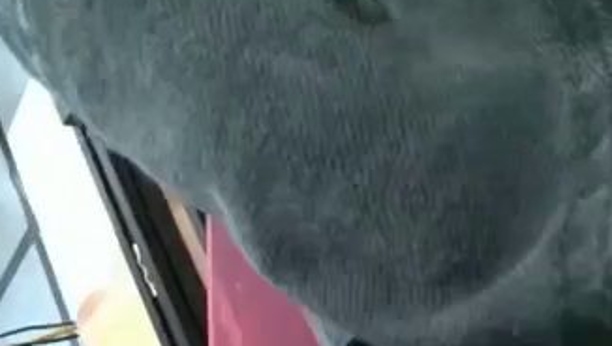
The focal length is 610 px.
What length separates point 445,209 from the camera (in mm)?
79

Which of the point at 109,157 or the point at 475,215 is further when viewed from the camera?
the point at 109,157

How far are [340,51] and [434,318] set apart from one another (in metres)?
0.039

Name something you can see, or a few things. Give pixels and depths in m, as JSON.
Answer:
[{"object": "hat", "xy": [460, 110], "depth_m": 0.080}]

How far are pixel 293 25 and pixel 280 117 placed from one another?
0.013m

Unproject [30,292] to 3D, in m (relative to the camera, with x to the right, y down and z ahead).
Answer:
(-1.105, 0.485, 2.497)

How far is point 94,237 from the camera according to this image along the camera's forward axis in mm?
350

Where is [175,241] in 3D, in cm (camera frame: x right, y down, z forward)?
(-6.1, 3.3, 29.1)

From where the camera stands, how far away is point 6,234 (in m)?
2.622

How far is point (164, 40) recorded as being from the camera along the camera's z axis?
3.64 inches

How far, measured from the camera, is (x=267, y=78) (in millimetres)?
86

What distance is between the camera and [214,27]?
0.089m

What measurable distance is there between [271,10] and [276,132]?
17mm

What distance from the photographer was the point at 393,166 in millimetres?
81

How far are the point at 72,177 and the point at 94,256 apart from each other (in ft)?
0.160

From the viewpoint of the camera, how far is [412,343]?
8.1cm

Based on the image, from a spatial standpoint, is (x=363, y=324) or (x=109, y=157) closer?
(x=363, y=324)
